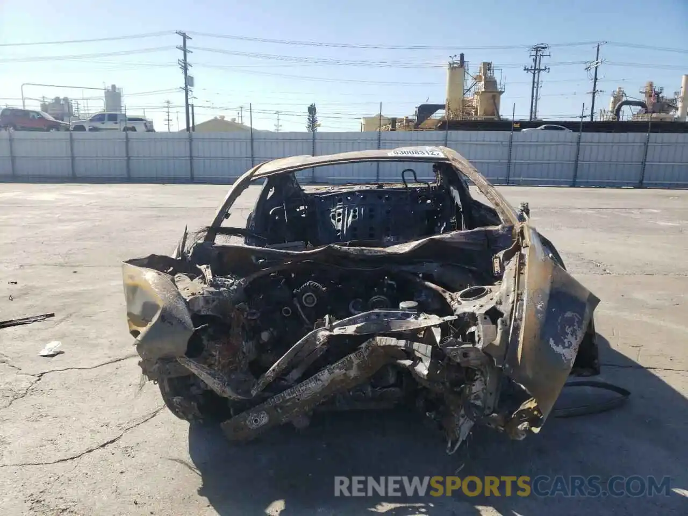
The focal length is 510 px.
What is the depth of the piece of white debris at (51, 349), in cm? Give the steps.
Edge pixels: (39, 352), (62, 351)
Real size ≈ 20.2 cm
Size in pixels = √((62 - 39)² + (352 - 351)²) = 23 px
Depth = focal length × real size / size in pixels = 510 × 20.2 / 23 = 447.9 cm
